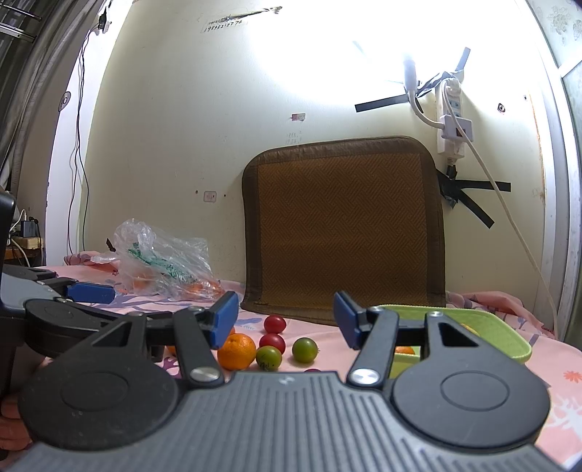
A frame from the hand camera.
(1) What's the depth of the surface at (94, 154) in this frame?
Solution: Around 0.745 m.
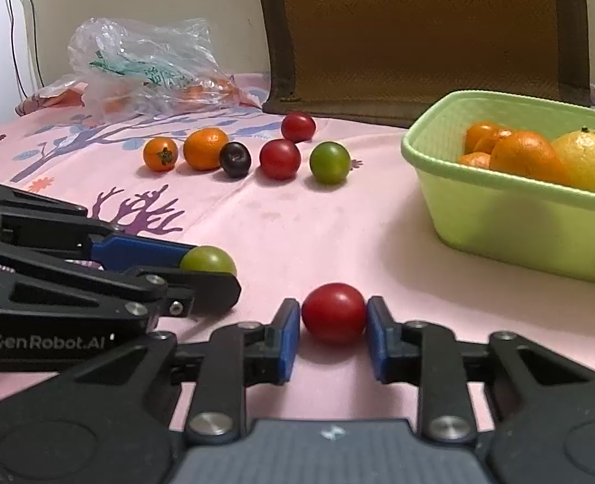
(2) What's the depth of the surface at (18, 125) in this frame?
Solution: Around 0.597 m.
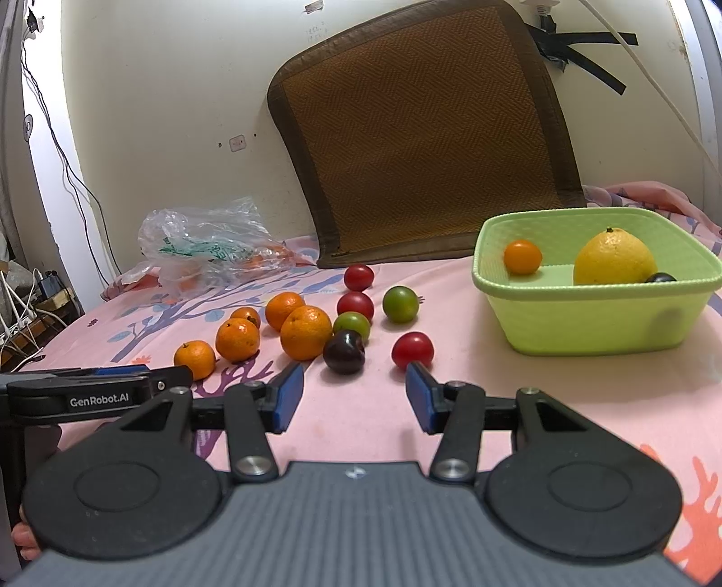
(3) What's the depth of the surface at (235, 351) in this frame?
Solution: Around 0.260 m.
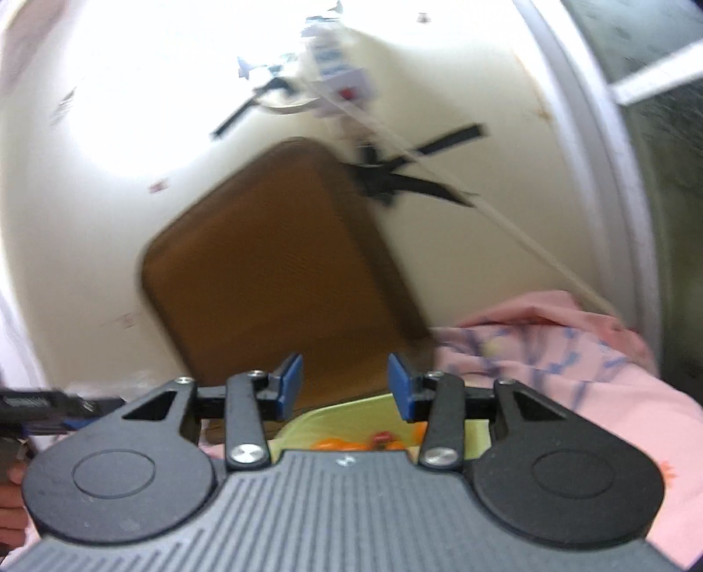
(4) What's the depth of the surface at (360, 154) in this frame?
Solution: Around 0.388 m.
